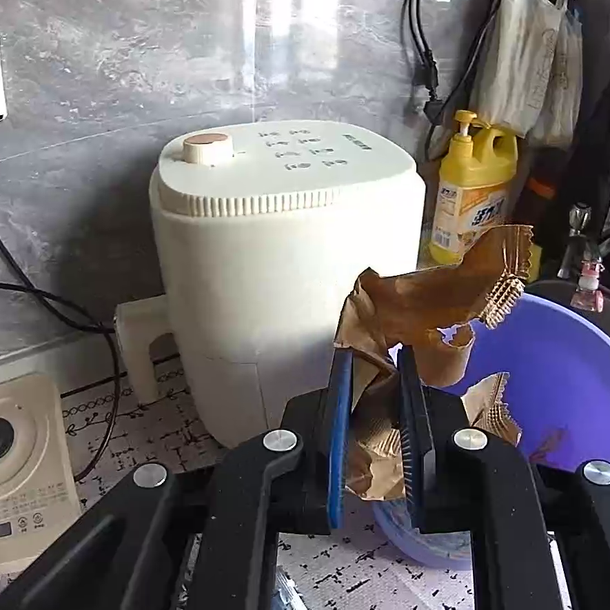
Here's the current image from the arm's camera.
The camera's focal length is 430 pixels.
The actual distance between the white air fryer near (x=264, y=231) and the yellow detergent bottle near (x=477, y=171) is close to 16.5in.
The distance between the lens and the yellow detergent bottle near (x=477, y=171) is 23.0in.
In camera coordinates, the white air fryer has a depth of 9.5in.
